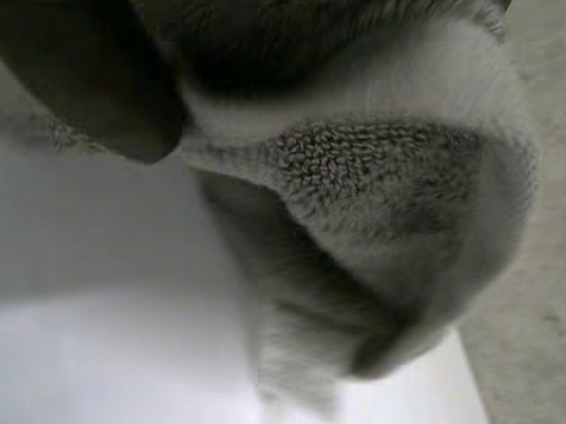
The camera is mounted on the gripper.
Looking through the camera, the spot at (x=553, y=318) is about 56.0 cm away.
The distance from the camera to the spot at (x=530, y=266) comes out to 56.9 cm.
The spot at (x=552, y=40) lies at a distance from the spot at (x=466, y=347) of about 37.9 cm.
The estimated depth of the spot at (x=441, y=358) from the camera is 52.1 cm.
From the spot at (x=441, y=358) to the spot at (x=553, y=318) it is 15.0 cm.
Seen from the camera, the spot at (x=564, y=200) lies at a depth of 55.1 cm.
